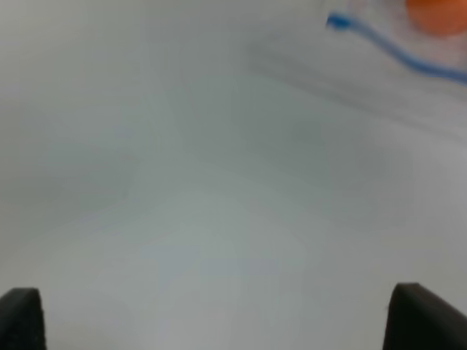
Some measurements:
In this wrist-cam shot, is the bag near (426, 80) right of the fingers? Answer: yes
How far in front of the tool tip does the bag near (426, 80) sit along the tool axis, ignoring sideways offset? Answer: about 37.5 centimetres
